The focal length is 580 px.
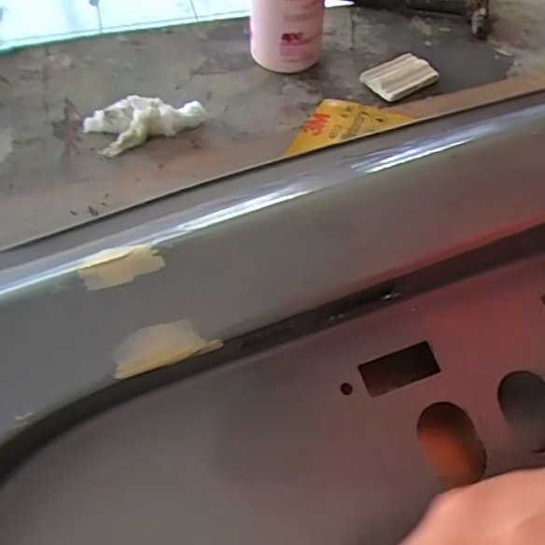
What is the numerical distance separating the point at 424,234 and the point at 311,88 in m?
0.328

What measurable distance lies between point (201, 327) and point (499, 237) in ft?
0.608

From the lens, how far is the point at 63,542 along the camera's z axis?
341 mm

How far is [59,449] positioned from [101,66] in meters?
0.450

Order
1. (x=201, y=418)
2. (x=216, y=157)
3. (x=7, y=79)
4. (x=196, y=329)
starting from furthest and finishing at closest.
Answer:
(x=7, y=79) > (x=216, y=157) > (x=201, y=418) > (x=196, y=329)

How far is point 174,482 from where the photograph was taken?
359 mm

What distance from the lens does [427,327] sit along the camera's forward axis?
1.244 ft

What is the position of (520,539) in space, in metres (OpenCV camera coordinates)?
(0.107, 0.115, 0.250)

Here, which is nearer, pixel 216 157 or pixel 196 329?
pixel 196 329

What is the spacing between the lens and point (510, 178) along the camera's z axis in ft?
1.155

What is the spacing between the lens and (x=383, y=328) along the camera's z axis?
0.377 meters

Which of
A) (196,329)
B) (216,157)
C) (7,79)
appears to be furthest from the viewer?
(7,79)

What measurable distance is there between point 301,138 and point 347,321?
24.9cm

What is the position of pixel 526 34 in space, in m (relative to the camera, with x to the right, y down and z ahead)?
(0.296, -0.276, 0.674)

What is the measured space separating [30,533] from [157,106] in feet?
1.275

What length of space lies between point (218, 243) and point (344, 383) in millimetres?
121

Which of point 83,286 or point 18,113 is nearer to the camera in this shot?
point 83,286

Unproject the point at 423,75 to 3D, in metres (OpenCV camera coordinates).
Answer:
(0.162, -0.212, 0.622)

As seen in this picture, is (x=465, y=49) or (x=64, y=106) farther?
(x=465, y=49)

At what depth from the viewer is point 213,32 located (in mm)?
683

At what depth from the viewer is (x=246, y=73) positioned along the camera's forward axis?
0.632 m

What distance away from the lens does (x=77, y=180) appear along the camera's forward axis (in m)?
0.530

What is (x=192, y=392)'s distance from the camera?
1.193 ft
